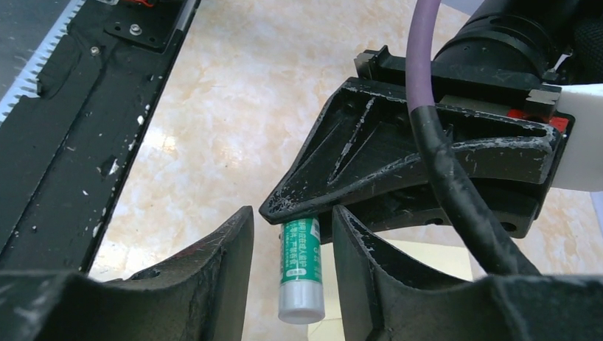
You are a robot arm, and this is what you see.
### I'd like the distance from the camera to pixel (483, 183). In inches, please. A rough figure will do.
6 in

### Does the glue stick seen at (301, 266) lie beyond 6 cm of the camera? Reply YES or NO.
YES

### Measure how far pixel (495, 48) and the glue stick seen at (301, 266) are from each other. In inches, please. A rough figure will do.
6 in

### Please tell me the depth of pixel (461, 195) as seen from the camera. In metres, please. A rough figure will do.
0.08 m

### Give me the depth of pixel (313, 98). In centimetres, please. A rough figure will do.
44 cm

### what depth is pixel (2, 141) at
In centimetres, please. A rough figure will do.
30 cm

